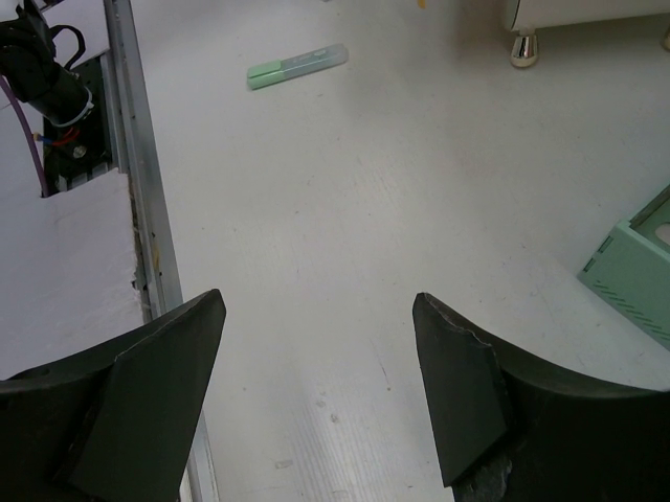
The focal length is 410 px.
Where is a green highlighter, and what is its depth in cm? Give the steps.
Location: (273, 72)
Edge pixels: (248, 79), (347, 51)
Size in pixels = sqrt((347 - 248)^2 + (79 - 51)^2) = 103 px
Actual size: about 11.8 cm
Depth = focal length * actual size / size in pixels = 410 * 11.8 / 103 = 47.0 cm
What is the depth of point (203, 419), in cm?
34.3
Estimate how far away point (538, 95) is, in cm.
37.6
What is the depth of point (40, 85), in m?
0.467
